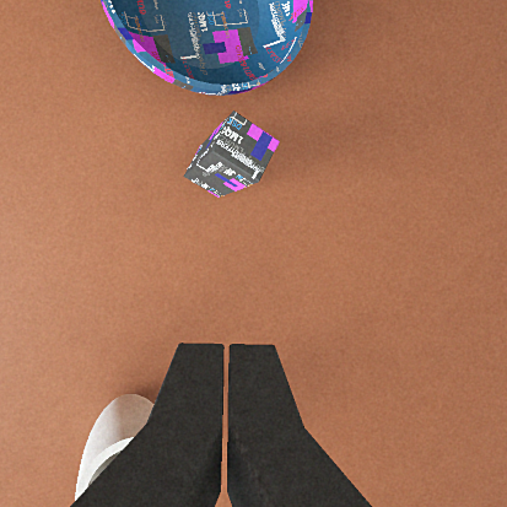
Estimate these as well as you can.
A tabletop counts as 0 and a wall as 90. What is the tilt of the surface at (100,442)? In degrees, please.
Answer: Approx. 89°.
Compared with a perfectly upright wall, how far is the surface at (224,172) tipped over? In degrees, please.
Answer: Approx. 0°.
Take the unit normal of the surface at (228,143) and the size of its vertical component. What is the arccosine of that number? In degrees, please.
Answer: Approx. 0°.
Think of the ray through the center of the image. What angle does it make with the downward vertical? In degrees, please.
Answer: Approx. 22°.
